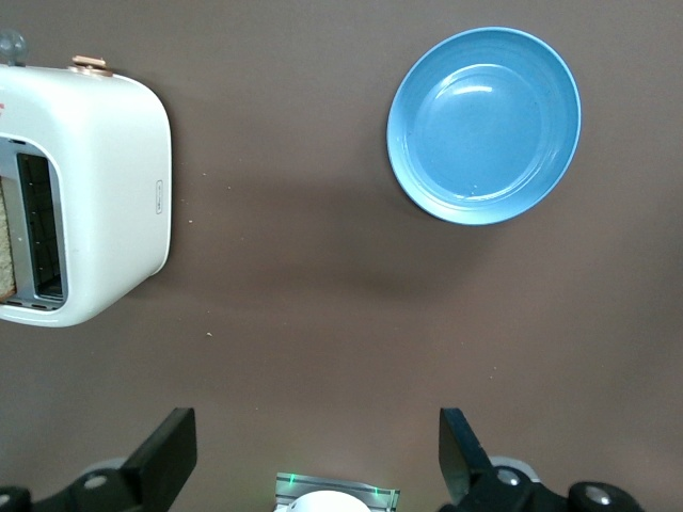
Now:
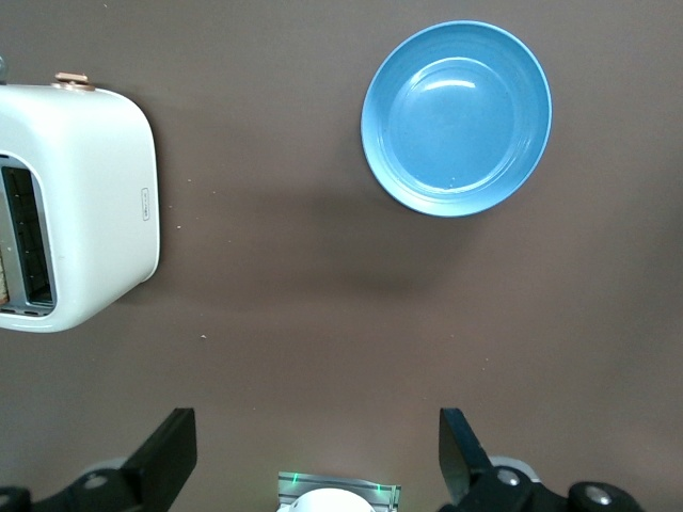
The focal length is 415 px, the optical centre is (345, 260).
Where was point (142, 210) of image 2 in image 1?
[155, 203]
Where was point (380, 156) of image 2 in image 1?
[403, 160]
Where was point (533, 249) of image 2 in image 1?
[549, 260]
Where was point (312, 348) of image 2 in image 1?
[320, 350]
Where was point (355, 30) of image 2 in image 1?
[386, 29]
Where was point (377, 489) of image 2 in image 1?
[374, 492]
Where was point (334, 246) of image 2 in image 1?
[349, 249]
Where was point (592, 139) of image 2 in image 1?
[617, 153]
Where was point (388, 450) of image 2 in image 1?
[390, 455]
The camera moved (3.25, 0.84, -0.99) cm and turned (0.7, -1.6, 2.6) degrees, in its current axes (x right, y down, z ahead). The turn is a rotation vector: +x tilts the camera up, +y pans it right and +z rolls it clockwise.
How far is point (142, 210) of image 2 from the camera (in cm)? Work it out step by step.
Match in image 1: (155, 203)
Lens distortion: small
Corrected for the turn = (155, 203) rotated by (-0.7, 1.6, -2.6) degrees = (167, 217)
Parallax in x = 167 - 142 = 25 px
Pixels from centre = 167 - 345 = -178 px
Depth = (focal length * move right - pixels from centre * move ahead) / parallax = (415 * 3.25 - (-178) * (-0.99)) / 25 = (1348.75 - 176.22) / 25 = 1172.53 / 25 = 46.9 cm
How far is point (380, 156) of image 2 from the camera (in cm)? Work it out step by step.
Match in image 1: (403, 160)
Lens distortion: small
Corrected for the turn = (403, 160) rotated by (-0.7, 1.6, -2.6) degrees = (410, 162)
Parallax in x = 410 - 380 = 30 px
Pixels from centre = 410 - 345 = 65 px
Depth = (focal length * move right - pixels from centre * move ahead) / parallax = (415 * 3.25 - 65 * (-0.99)) / 30 = (1348.75 - (-64.35)) / 30 = 1413.1 / 30 = 47.1 cm
